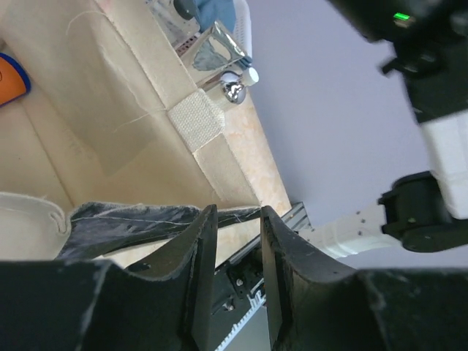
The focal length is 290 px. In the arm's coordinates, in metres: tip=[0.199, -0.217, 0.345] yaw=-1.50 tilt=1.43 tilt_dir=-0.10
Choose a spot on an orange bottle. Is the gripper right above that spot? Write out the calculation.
Orange bottle: pixel (15, 83)
Going straight down, the gripper lands at: (45, 275)
Offset right in the picture: about -0.106 m
Offset up in the picture: about 0.216 m
Picture right, in the arm's axes = (cos(yaw), sin(yaw)) = (cos(-1.50), sin(-1.50)) = (0.071, -0.997)
Picture up, in the arm's axes = (-sin(yaw), cos(yaw)) = (0.997, 0.071)
Move = offset right * picture right + offset up * picture up = -0.106 * (0.071, -0.997) + 0.216 * (0.997, 0.071) = (0.208, 0.121) m
Target = tip + move = (0.199, -0.217) + (0.208, 0.121) = (0.407, -0.096) m
Distance to move = sqrt(0.208^2 + 0.121^2) = 0.241 m
Lined up (within 0.02 m)? 0.241 >= 0.02, so no
